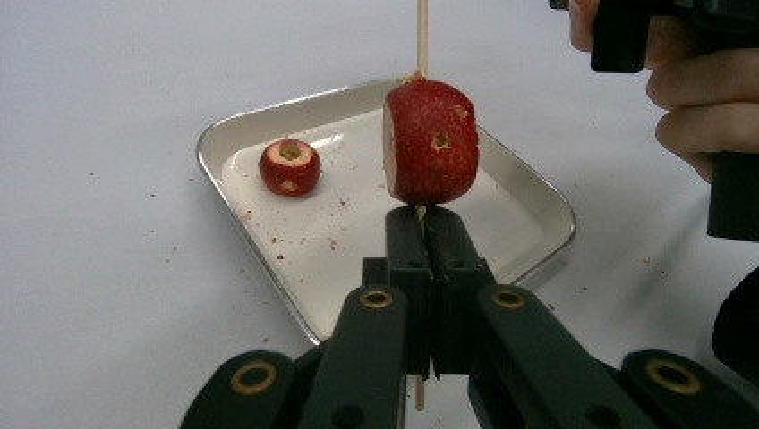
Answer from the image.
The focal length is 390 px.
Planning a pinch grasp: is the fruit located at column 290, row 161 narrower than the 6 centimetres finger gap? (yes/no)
Yes
